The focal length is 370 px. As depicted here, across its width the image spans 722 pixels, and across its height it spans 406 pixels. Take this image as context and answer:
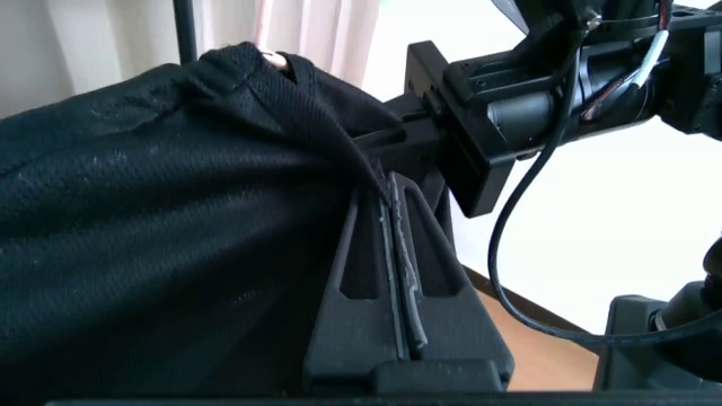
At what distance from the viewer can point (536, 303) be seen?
1472mm

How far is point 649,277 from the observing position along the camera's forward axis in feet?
3.88

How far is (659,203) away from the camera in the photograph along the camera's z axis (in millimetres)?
1064

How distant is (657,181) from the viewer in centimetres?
104.0

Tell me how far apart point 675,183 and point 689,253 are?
0.24 m

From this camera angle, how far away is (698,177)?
98.5 cm

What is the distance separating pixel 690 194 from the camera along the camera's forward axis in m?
1.01

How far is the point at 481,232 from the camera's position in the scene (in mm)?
1444

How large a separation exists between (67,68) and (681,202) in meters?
1.45

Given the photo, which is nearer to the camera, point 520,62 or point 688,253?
point 520,62

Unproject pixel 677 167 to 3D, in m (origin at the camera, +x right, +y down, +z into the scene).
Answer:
(0.884, -0.100, 1.000)

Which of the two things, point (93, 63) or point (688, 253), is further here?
point (688, 253)

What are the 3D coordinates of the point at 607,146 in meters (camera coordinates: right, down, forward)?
(0.737, -0.170, 1.070)

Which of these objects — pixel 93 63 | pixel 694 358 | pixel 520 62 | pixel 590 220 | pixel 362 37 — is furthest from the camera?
pixel 590 220

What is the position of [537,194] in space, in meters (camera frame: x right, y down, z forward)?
(0.618, -0.031, 1.254)

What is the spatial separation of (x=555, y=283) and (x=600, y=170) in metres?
0.49

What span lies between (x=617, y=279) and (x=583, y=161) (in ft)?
1.47

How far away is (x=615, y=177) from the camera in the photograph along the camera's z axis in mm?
1095

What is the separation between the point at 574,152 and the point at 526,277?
1.819 feet

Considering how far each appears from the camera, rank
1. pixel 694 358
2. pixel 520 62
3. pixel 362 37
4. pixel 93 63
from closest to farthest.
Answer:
1. pixel 520 62
2. pixel 694 358
3. pixel 93 63
4. pixel 362 37

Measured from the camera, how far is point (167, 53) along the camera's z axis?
586mm

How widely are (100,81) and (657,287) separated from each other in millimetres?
1586
